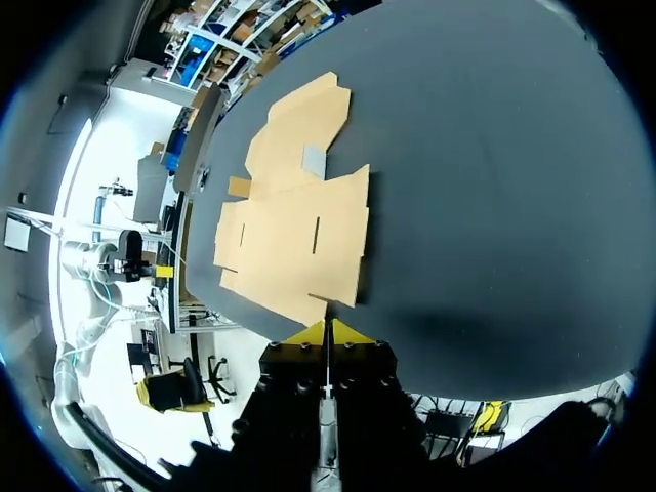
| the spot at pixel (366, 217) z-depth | 7.6 in. |
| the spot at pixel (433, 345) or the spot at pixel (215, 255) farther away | The spot at pixel (215, 255). |
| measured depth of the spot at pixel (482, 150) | 5.6 in. |
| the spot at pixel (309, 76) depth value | 13.3 in. |
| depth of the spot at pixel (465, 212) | 6.0 in. |
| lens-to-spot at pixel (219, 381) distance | 81.8 in. |
